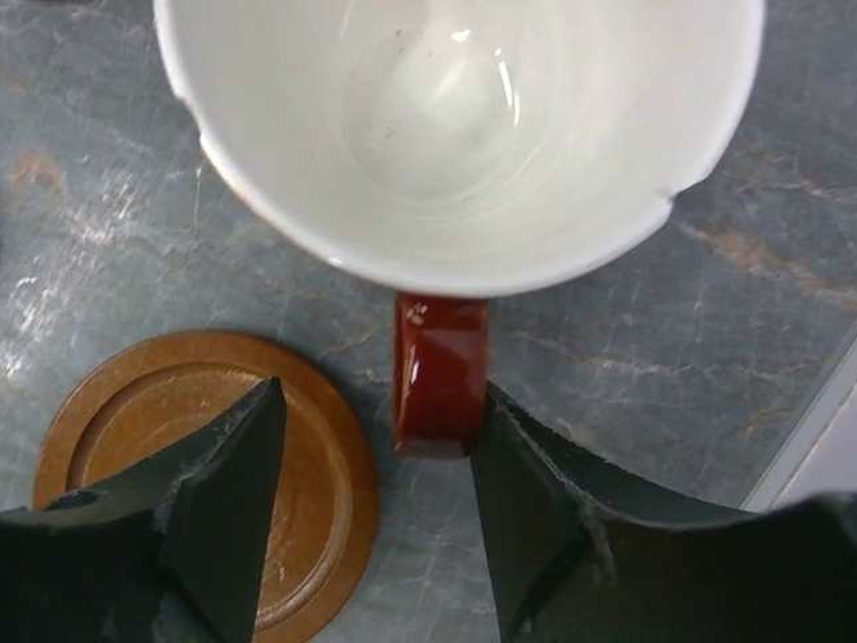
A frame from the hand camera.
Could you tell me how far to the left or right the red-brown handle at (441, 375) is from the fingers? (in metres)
0.013 to the right

